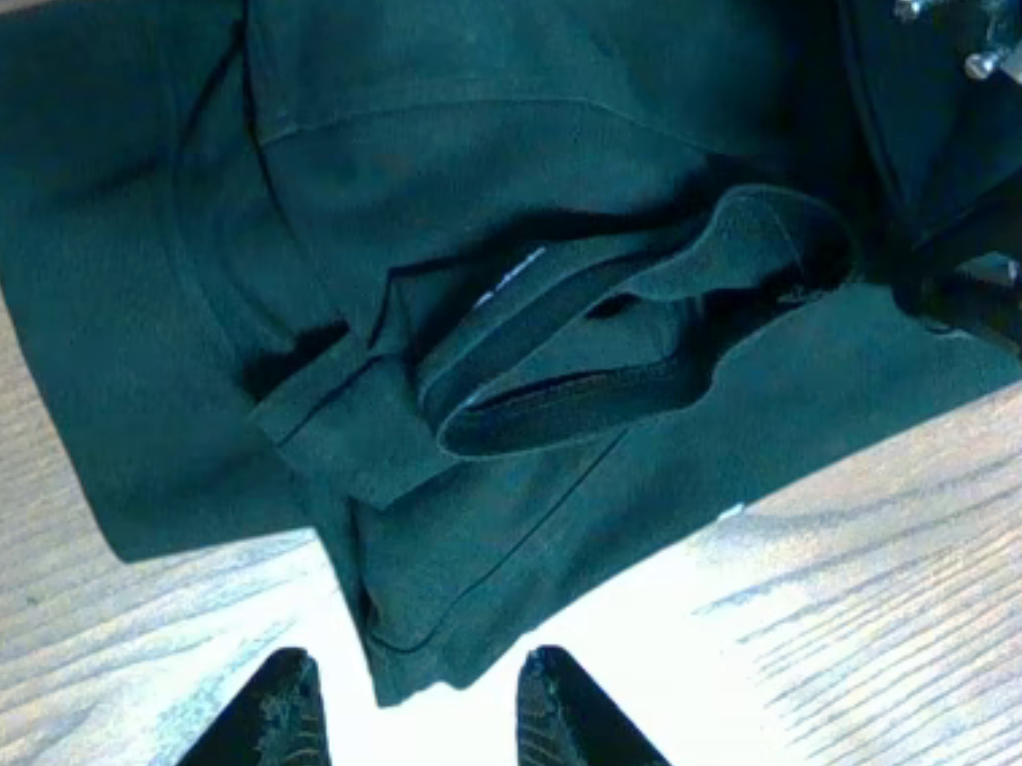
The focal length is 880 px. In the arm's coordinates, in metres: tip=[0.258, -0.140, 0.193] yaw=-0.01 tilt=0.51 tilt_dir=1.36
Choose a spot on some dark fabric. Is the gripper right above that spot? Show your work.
Dark fabric: pixel (365, 138)
Where the gripper would land: (353, 515)
Error right in the image ≈ 0.001 m
Error up in the image ≈ 0.117 m
Image right, in the arm's axes = (cos(yaw), sin(yaw)) = (cos(-0.01), sin(-0.01)) = (1.000, -0.010)
Image up, in the arm's axes = (-sin(yaw), cos(yaw)) = (0.010, 1.000)
Move = error right × image right + error up × image up = 0.001 × (1.000, -0.010) + 0.117 × (0.010, 1.000) = (0.002, 0.117) m
Target = tip + move = (0.258, -0.140) + (0.002, 0.117) = (0.260, -0.023) m
Distance to move = √(0.002² + 0.117²) = 0.117 m
Lined up (within 0.02 m)? 0.117 ≥ 0.02, so no
